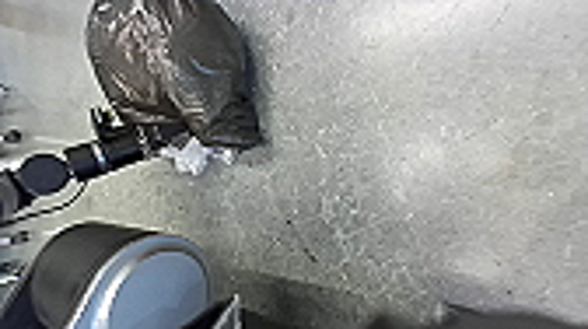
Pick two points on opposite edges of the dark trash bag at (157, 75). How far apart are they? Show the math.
True span: about 24.5 cm
Opposite edges: (96, 75), (246, 75)
Apparent span = 246 - 96 = 150 px
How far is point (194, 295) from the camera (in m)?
0.333
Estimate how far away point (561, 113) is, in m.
0.315
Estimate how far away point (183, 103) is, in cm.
47.7
